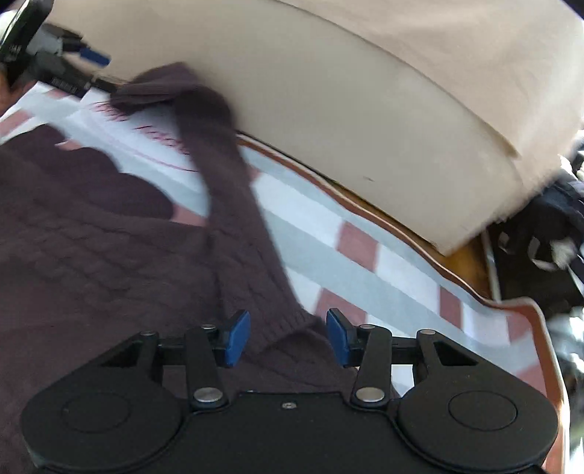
Estimate the true distance between pixel 148,445 and pixel 372,94. 15.4 in
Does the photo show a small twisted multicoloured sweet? no
camera to pixel 395,207 distance pls 17.3 in
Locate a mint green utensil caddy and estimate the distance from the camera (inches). I can't tell, because I don't see any mint green utensil caddy.
I want to know how far the checked rug at 366,271 is from the camera. 13.9 in
